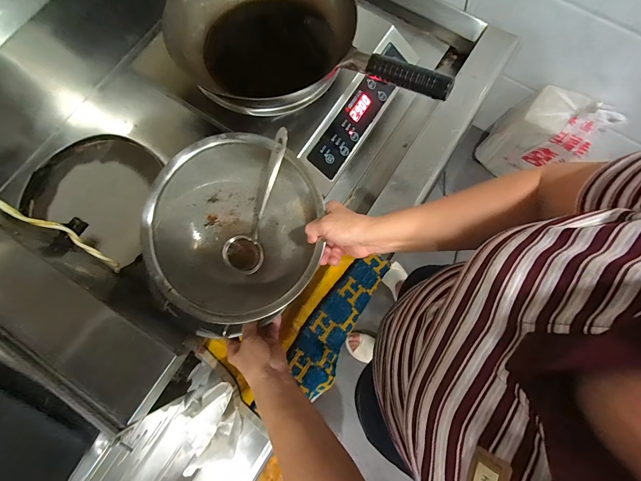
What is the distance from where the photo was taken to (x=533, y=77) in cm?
108.5

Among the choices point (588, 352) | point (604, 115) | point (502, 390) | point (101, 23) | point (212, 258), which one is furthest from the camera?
point (604, 115)

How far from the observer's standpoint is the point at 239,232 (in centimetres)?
54.5

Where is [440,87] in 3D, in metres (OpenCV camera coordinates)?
(0.163, -0.208, 0.431)

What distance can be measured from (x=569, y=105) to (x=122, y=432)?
1413 millimetres

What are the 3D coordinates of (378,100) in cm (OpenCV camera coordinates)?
(10.7, -26.2, 58.9)

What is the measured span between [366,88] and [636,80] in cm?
95.0

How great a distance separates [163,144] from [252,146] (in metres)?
0.33

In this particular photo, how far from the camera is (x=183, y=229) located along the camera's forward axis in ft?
1.73

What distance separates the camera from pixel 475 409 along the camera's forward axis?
19.5cm

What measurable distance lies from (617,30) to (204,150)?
115.6cm

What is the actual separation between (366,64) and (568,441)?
1.575 ft

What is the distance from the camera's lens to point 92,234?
0.88m

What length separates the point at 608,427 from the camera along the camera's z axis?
0.15 metres

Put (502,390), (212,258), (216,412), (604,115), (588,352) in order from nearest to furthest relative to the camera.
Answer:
(588,352), (502,390), (216,412), (212,258), (604,115)

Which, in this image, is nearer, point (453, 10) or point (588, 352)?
point (588, 352)

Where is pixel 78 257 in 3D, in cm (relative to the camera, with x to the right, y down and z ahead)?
(-39.7, 2.7, 51.7)

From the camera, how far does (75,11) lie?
607 mm

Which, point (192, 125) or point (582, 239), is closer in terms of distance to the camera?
point (582, 239)

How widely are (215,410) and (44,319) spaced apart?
0.53 meters

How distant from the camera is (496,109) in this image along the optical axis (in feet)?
4.05

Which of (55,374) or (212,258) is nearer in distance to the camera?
(55,374)

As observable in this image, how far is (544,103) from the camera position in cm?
105.8
